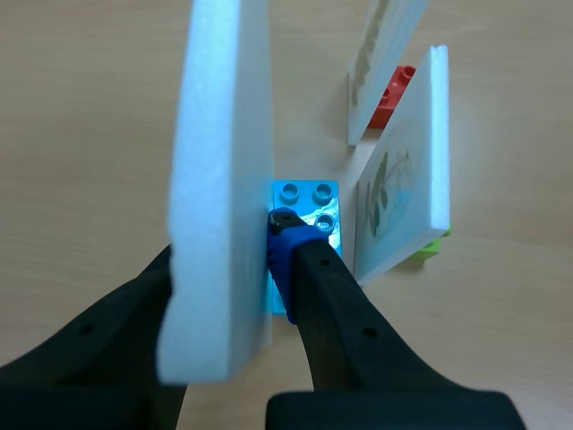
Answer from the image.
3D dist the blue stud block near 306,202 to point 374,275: 1.8 in
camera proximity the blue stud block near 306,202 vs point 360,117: The blue stud block near 306,202
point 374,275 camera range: 6.3 in
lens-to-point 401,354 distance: 2.4 in
